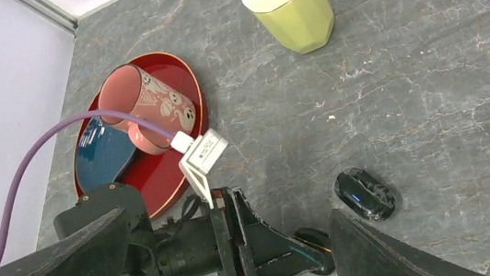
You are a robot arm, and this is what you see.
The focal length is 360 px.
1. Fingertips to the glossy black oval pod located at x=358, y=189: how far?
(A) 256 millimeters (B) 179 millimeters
A
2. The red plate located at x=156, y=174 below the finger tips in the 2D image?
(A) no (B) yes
A
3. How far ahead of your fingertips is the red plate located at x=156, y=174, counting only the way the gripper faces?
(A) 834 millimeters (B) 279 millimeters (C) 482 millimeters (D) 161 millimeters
B
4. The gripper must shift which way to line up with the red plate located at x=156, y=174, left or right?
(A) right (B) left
B
